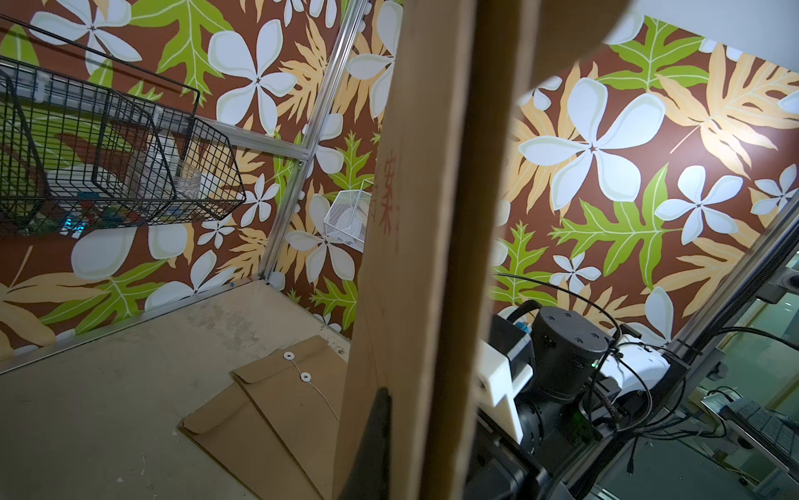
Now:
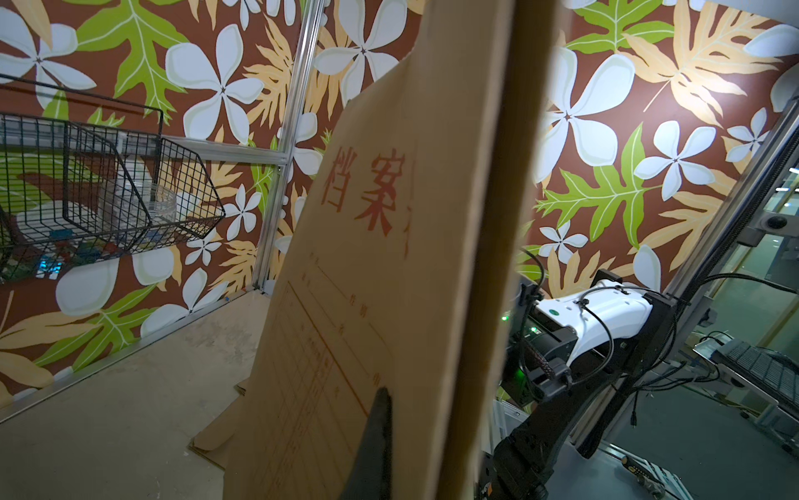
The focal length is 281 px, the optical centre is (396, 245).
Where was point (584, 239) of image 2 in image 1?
[598, 273]
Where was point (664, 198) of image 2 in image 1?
[684, 242]
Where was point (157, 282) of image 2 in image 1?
[168, 258]
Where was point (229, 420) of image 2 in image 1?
[220, 406]
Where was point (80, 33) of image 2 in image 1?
[134, 8]
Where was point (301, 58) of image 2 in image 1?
[335, 60]
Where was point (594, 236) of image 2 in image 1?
[608, 271]
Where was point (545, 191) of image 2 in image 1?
[562, 219]
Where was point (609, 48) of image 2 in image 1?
[640, 87]
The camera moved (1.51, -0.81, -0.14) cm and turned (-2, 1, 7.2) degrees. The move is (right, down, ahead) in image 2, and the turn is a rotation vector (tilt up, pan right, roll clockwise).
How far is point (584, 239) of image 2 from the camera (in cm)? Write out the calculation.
In image 1: (598, 273)
Lens distortion: small
Without the rotation = (598, 273) rotated by (2, -1, -7.2) degrees = (592, 238)
Shift in x = 592 - 584 = 8 px, too small to triangulate
Estimated depth ≈ 66.0 cm
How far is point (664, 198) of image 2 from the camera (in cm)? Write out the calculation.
In image 1: (684, 242)
Lens distortion: small
Without the rotation = (684, 242) rotated by (2, -1, -7.2) degrees = (672, 197)
Shift in x = 672 - 664 = 8 px, too small to triangulate
Estimated depth ≈ 60.5 cm
